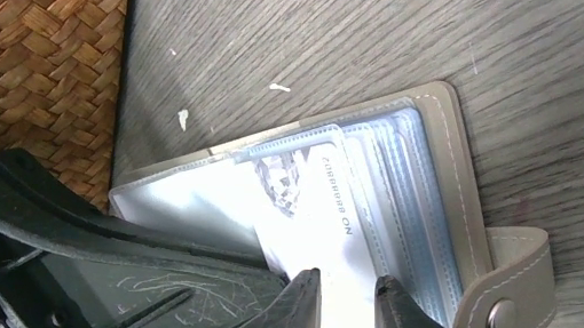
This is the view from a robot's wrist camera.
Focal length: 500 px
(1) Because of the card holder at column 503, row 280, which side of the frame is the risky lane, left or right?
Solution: right
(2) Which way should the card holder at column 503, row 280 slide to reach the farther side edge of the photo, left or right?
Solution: left
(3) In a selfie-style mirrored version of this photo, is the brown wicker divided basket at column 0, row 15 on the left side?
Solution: no
